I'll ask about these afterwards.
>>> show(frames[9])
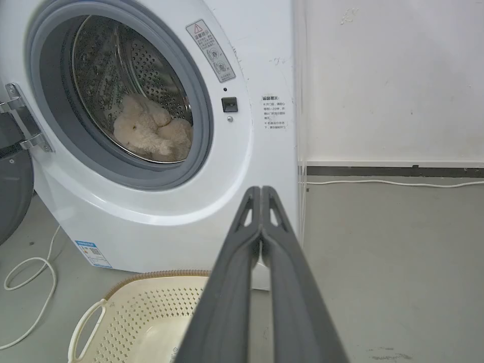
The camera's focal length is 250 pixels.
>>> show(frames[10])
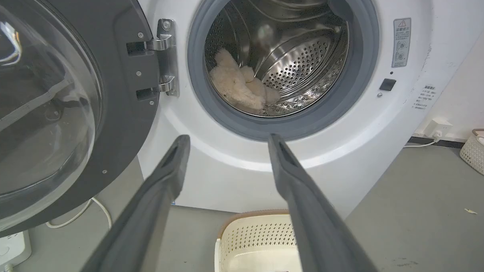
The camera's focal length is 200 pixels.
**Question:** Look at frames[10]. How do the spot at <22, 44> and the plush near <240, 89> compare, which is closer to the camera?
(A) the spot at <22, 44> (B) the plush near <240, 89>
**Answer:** A

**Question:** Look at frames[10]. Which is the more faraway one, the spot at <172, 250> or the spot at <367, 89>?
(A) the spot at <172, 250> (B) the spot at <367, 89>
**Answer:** A

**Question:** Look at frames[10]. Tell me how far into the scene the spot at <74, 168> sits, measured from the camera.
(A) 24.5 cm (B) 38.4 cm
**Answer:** A

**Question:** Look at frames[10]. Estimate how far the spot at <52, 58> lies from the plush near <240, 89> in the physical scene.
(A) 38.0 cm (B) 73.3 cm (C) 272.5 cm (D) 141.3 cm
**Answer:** A

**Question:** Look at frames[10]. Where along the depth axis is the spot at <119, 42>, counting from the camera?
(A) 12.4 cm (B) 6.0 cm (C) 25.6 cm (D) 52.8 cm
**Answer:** C

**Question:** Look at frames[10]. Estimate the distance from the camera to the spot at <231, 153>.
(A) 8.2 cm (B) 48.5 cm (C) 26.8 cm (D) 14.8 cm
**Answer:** B

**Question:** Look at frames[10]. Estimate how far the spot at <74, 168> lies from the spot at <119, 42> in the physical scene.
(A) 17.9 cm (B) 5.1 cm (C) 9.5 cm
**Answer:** A

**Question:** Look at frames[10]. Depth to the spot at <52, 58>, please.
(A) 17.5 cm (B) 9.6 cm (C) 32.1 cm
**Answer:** A

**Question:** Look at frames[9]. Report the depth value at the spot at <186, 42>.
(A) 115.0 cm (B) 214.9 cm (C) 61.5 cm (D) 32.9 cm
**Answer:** D

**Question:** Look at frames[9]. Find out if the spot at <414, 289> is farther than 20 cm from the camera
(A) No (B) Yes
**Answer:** B

